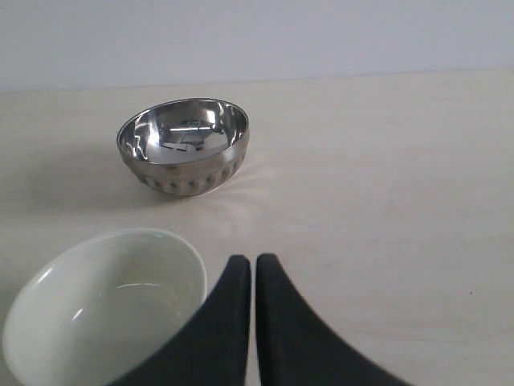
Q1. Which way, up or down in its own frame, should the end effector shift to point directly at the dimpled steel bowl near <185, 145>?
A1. down

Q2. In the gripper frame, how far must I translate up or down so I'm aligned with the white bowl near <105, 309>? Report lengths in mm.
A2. down 131 mm

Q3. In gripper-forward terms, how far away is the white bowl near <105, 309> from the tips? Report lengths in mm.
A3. 153 mm

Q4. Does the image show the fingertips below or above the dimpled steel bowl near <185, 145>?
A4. below

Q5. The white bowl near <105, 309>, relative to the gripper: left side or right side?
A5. left

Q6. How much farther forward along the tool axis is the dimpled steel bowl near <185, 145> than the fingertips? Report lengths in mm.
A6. 325 mm

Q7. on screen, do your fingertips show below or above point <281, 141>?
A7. below

